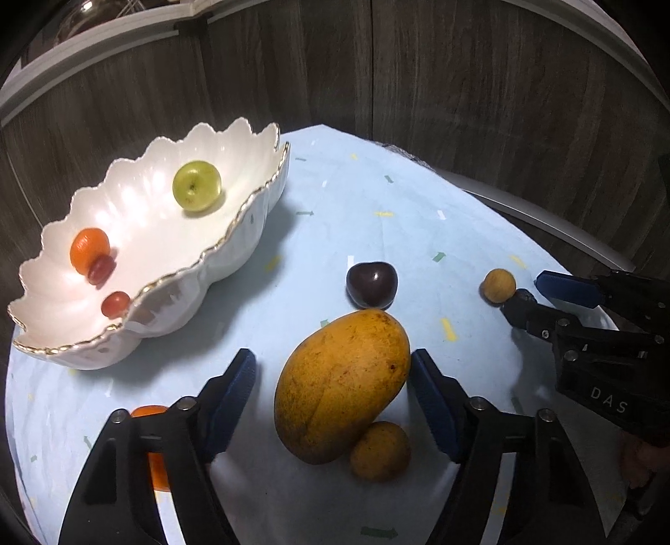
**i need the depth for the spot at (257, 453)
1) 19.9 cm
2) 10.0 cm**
2

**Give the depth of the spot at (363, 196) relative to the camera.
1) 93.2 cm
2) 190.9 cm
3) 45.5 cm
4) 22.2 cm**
4

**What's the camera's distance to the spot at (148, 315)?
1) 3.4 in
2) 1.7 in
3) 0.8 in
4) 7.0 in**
1

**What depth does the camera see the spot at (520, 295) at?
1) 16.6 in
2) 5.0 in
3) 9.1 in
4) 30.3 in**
2

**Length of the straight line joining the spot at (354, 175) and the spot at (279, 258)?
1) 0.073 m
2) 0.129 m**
2

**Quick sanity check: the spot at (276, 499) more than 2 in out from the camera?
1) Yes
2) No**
1

